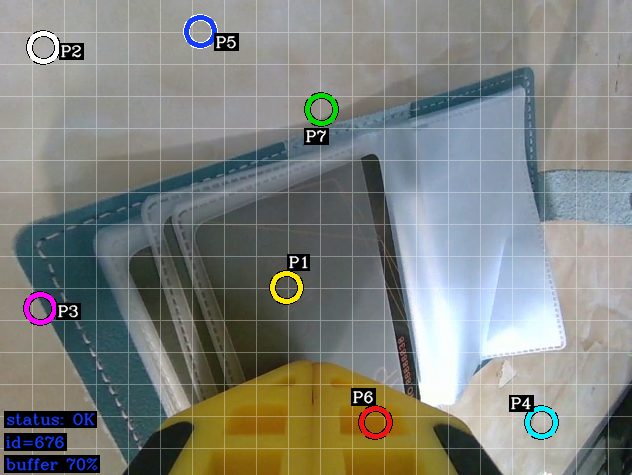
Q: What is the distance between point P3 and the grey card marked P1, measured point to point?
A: 1.9 in
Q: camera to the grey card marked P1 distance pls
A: 3.5 in
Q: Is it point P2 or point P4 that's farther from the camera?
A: Point P4
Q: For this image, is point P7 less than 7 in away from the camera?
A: Yes
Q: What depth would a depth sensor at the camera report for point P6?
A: 2.9 in
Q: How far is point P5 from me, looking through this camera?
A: 3.3 in
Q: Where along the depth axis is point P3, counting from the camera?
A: 2.9 in
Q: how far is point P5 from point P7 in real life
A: 1.4 in
